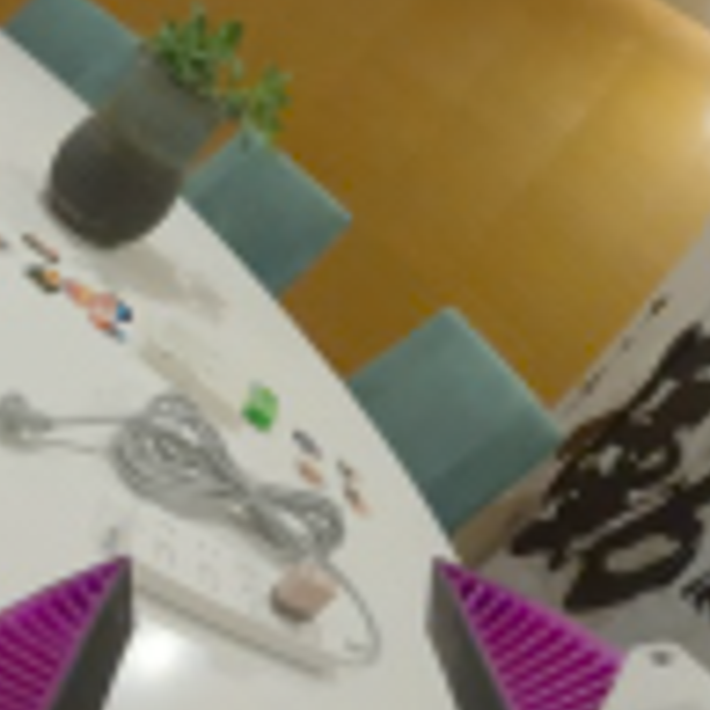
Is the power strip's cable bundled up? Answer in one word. Yes
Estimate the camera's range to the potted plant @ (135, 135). Approx. 0.82 metres
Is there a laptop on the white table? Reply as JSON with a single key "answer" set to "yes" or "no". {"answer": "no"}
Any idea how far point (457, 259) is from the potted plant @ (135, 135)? Approx. 2.18 metres
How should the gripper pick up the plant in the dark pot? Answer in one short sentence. Grip the pot firmly and keep it upright, without squeezing the leaves.
